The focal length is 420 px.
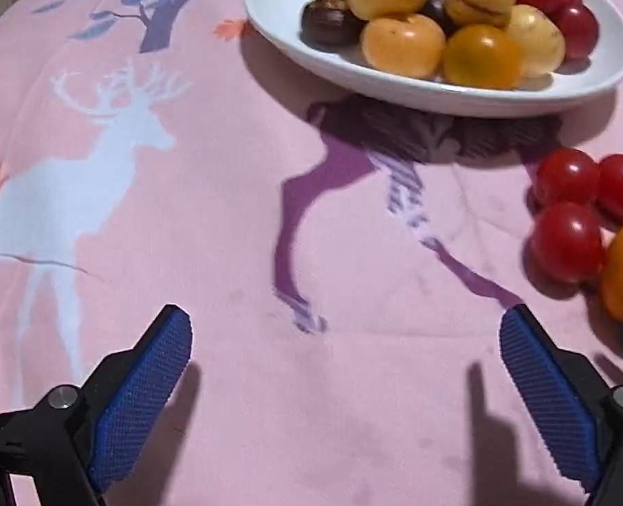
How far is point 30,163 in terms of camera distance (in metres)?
0.20

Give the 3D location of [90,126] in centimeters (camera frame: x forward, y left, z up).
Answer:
(21.4, 13.0, 6.9)

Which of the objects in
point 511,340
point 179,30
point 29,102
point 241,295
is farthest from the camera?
point 179,30

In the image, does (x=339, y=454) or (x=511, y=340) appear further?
(x=339, y=454)

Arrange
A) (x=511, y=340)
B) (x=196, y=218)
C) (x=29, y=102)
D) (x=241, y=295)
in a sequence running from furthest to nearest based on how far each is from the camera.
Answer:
(x=29, y=102) → (x=196, y=218) → (x=241, y=295) → (x=511, y=340)

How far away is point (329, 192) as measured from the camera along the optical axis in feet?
0.59

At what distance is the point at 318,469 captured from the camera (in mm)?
123

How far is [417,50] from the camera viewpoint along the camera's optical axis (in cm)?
18.1

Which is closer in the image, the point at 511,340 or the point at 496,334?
the point at 511,340

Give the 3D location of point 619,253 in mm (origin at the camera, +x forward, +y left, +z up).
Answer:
(122, -109, -4)

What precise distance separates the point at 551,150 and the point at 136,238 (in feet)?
0.66

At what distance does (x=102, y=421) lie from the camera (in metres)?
0.07

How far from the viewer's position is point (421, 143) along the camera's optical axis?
190mm

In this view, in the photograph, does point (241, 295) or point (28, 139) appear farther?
point (28, 139)

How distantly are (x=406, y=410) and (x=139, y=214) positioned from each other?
13.7 centimetres

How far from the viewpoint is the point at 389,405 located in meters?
0.13

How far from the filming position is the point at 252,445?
0.13 metres

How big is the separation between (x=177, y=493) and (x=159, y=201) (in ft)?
0.41

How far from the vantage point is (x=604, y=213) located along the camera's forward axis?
161mm

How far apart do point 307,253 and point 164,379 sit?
0.261ft

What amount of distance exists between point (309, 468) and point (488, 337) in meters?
0.08

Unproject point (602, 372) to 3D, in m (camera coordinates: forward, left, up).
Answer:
(0.126, -0.106, -0.049)

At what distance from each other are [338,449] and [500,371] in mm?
61
